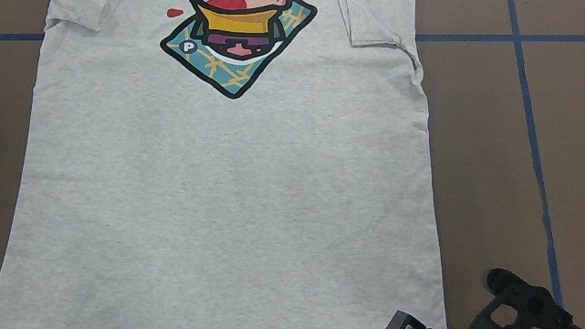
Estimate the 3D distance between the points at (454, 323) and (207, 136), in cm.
38.2
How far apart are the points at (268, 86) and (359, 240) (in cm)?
23.6
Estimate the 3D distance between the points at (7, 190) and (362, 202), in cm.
45.6
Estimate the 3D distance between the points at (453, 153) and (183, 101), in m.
0.365
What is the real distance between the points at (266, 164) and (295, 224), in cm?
8.6
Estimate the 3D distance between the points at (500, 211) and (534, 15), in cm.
30.0
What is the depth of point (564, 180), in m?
0.829
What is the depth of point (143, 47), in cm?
88.7
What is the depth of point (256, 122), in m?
0.854
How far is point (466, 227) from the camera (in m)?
0.813
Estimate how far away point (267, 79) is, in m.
0.870
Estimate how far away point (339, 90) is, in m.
0.869
